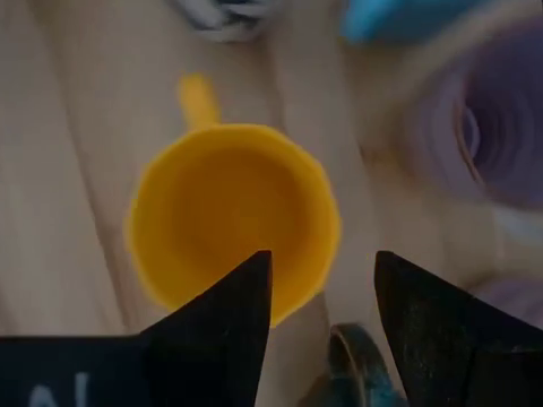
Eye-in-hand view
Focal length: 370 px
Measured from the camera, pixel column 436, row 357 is 2.7 in away.
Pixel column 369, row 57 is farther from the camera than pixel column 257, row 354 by 6.5 in.
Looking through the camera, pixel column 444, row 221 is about 10.2 in away.
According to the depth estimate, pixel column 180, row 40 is 9.6 in from the camera.
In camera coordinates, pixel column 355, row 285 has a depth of 10.2 in.
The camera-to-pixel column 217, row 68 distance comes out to 9.7 in.
